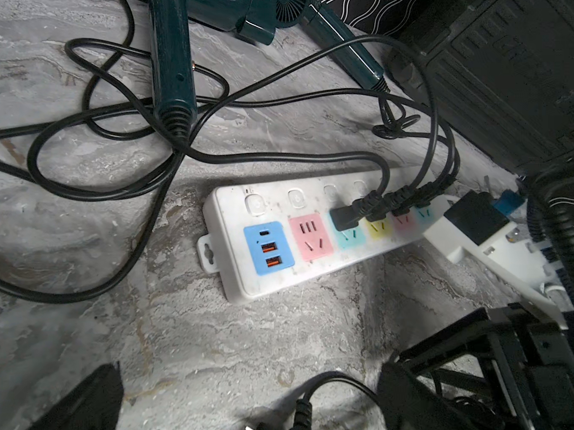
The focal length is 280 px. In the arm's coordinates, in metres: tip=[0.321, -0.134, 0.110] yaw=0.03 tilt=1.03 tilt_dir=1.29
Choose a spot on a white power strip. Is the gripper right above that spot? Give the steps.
White power strip: at (273, 243)
Spot straight below the gripper: (179, 380)
Offset right in the picture: about 0.050 m
Offset up in the picture: about 0.083 m
Picture right, in the arm's axes = (cos(yaw), sin(yaw)) = (cos(0.03), sin(0.03)) = (1.000, 0.030)
Picture up, in the arm's axes = (-sin(yaw), cos(yaw)) = (-0.030, 1.000)
Move = offset right * picture right + offset up * picture up = 0.050 * (1.000, 0.030) + 0.083 * (-0.030, 1.000) = (0.048, 0.085) m
Target = tip + move = (0.321, -0.134) + (0.048, 0.085) = (0.369, -0.049) m
Distance to move = sqrt(0.048^2 + 0.085^2) = 0.098 m
Lined up (within 0.02 m)? 0.098 >= 0.02, so no
